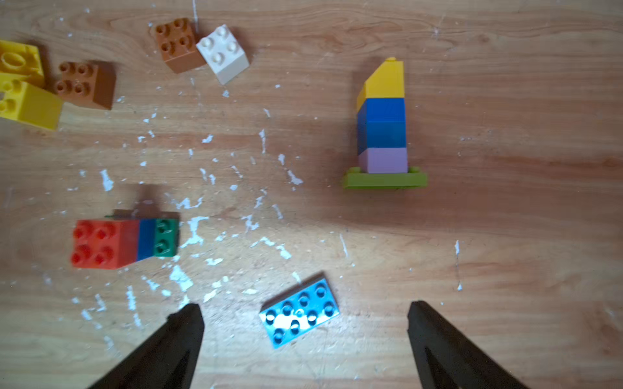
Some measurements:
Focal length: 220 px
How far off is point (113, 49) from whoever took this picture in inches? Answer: About 8.4 inches from the camera.
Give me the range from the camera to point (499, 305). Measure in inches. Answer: 7.9 inches from the camera.
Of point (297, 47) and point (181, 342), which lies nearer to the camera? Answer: The nearer one is point (181, 342).
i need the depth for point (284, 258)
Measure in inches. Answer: That's 8.0 inches.
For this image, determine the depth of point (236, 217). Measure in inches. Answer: Roughly 8.1 inches from the viewpoint.
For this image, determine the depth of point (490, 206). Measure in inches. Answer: Somewhere near 8.1 inches.
